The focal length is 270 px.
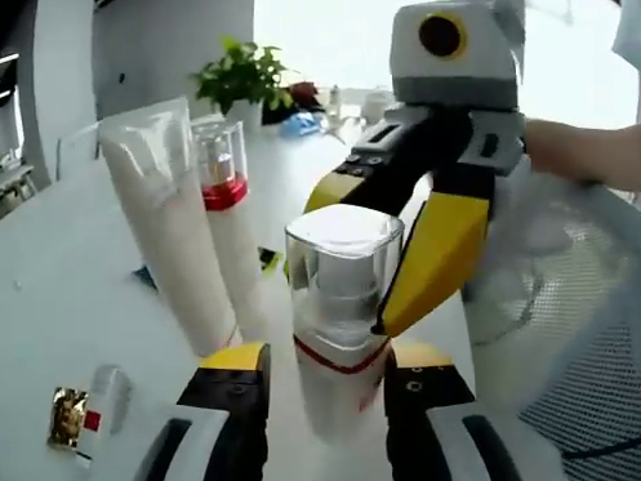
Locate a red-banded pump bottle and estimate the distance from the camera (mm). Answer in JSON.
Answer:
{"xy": [222, 187], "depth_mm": 157}

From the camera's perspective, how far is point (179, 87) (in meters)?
2.023

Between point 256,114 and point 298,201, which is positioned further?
point 256,114

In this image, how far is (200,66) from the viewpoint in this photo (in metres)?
1.923

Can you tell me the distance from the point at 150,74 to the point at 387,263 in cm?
298.7

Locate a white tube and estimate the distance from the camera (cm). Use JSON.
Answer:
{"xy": [167, 219], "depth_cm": 11.0}

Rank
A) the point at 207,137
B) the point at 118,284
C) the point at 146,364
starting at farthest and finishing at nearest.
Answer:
the point at 118,284 → the point at 146,364 → the point at 207,137

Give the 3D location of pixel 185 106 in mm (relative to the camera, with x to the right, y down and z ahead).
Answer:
(-71, -69, 118)

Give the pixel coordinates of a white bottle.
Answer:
(335, 390)

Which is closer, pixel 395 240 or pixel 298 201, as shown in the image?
pixel 395 240

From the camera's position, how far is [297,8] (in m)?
1.628

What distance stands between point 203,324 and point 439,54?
7.92 inches

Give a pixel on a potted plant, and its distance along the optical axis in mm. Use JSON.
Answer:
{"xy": [244, 78], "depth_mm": 786}

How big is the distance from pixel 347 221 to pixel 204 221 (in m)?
0.094

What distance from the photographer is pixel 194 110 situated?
215.4 centimetres

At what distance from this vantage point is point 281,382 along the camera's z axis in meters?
0.184

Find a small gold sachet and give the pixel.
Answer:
[67,417]

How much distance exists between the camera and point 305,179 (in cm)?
50.8

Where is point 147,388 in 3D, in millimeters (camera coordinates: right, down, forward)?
(-137, 121, 162)

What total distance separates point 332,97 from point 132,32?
234.7 cm

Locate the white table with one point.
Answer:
[5, 297]

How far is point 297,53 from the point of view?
1.852m

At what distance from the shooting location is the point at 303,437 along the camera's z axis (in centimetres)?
14.8
